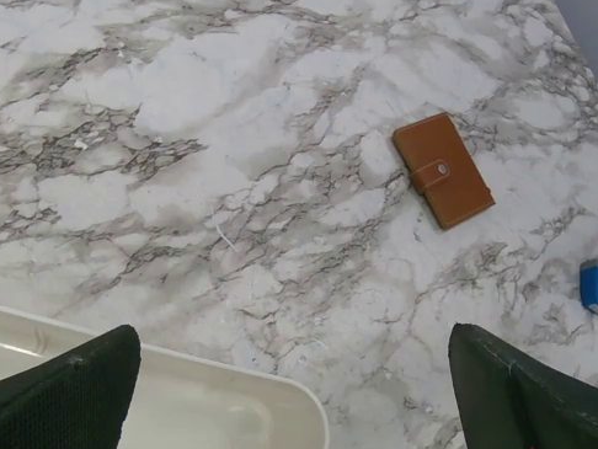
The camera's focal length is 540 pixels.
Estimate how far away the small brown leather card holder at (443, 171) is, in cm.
51.5
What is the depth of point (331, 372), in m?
0.412
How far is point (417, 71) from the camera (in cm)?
55.1
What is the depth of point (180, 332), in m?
0.370
